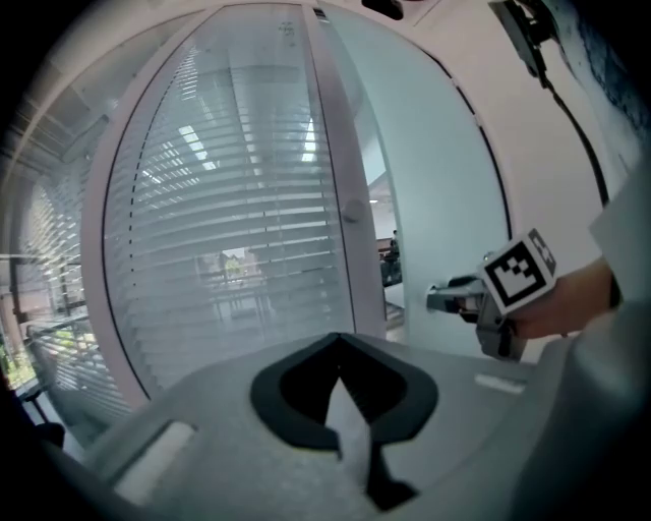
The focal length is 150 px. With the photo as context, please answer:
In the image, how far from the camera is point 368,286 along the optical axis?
0.218 meters

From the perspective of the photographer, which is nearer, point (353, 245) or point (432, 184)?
point (353, 245)

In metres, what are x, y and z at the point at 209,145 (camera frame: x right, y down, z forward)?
(-0.169, -0.156, 0.149)

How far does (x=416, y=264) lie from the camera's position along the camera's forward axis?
0.275 meters

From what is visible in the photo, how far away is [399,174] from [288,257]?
0.869 ft

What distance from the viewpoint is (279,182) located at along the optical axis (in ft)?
0.599

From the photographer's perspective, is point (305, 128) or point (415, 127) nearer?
point (305, 128)

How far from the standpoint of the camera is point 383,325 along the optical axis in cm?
22.6

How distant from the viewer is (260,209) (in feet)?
0.579

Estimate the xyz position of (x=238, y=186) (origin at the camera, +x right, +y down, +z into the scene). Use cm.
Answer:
(-11.7, -9.0, 16.7)

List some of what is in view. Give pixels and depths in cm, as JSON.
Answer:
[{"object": "narrow slit", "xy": [391, 275], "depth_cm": 332.3}]

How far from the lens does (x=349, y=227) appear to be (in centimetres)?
21.0

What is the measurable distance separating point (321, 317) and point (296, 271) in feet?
0.240

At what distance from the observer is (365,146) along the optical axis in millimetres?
2020

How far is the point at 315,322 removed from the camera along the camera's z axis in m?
0.198

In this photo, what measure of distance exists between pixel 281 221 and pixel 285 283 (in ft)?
0.257

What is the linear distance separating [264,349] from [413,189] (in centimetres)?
37.4

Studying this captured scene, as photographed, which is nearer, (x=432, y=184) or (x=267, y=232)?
(x=267, y=232)
